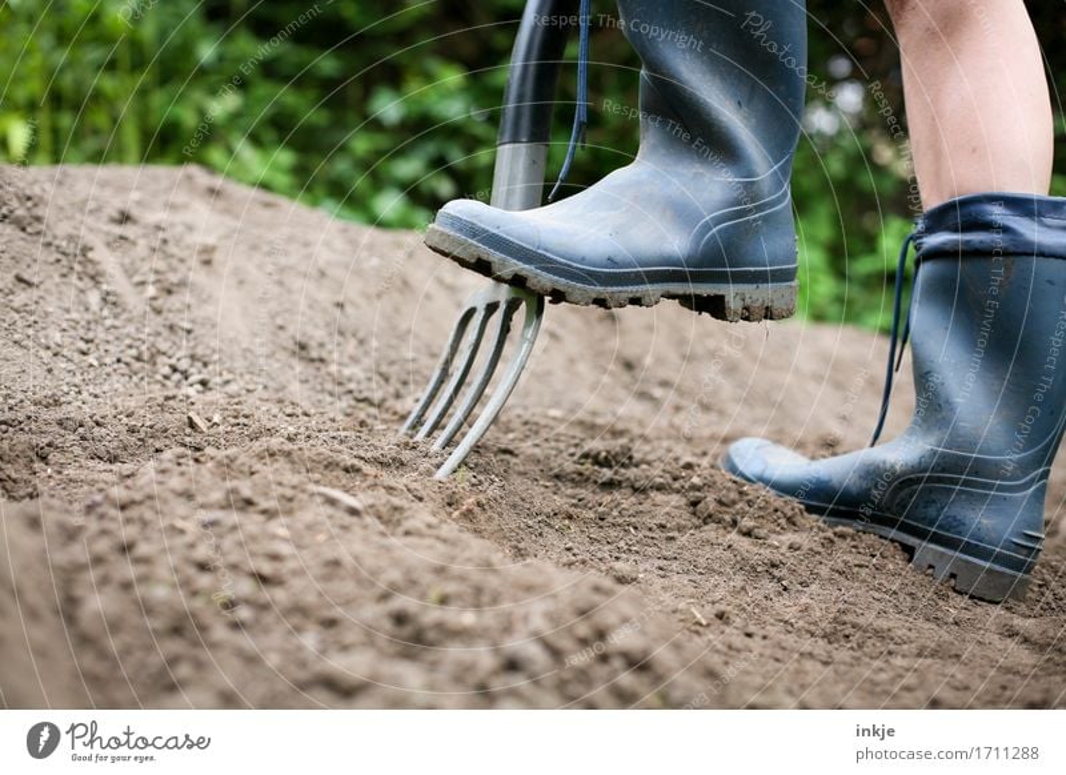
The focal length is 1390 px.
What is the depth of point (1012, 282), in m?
1.028
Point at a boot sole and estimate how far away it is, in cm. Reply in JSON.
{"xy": [620, 297], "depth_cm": 103.6}
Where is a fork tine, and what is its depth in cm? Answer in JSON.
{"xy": [504, 381], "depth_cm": 103.4}
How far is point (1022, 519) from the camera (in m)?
1.045
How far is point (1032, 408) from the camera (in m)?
1.041
